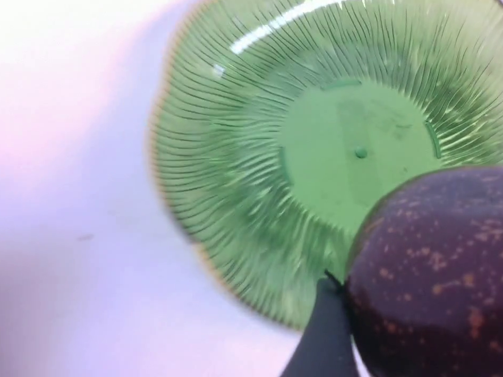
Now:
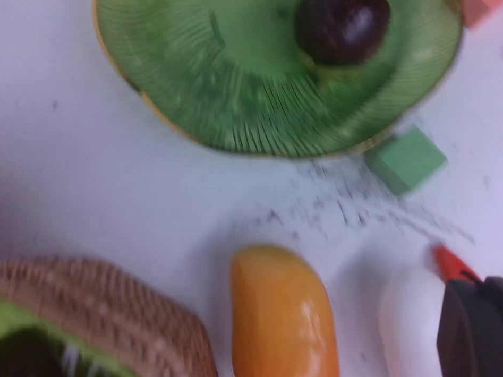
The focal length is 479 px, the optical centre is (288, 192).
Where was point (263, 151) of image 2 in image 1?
hidden
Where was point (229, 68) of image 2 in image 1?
[296, 213]
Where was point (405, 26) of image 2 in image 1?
out of view
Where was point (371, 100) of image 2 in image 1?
hidden
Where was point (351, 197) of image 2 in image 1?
out of view
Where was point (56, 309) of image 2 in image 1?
out of view
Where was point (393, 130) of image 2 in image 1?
hidden
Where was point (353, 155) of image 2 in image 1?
hidden
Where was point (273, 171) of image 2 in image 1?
hidden
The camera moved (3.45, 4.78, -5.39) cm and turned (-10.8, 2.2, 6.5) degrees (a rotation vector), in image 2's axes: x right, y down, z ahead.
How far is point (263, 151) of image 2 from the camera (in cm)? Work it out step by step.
Same point in image 1: hidden, so can't triangulate
Depth ≈ 31.5 cm
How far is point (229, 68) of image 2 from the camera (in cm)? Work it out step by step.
Same point in image 1: (296, 213)
Lens distortion: small
Without the rotation = (296, 213) rotated by (10.8, -2.2, -6.5) degrees = (275, 122)
Shift in y = 122 − 68 = 54 px
Pixels from centre = 122 − 192 = -70 px
Depth = (focal length × move down − pixels from centre × move ahead) ÷ shift = (479 × 4.78 − (-70) × (-5.39)) ÷ 54 = (2289.62 − 377.3) ÷ 54 = 1912.32 ÷ 54 = 35.4 cm
